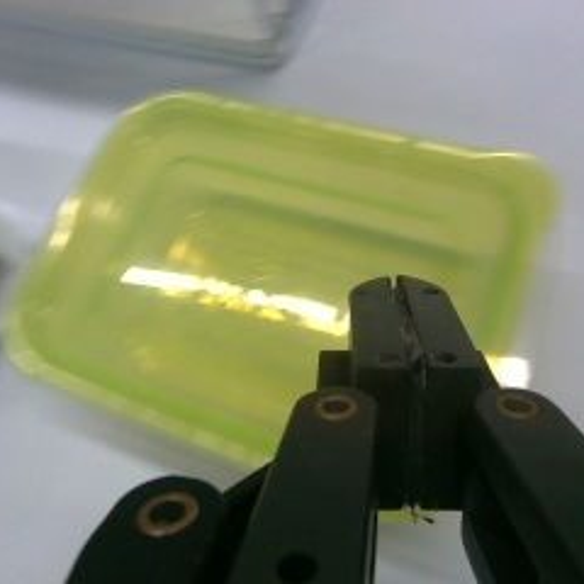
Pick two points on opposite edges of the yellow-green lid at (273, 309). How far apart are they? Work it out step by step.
True size ≈ 12.0 cm
Edge pixels: (245, 463), (310, 118)
Apparent size = √((310 - 245)² + (463 - 118)²) = 351 px
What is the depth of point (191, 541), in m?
0.052
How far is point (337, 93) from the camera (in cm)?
24.5
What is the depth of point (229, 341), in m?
0.204
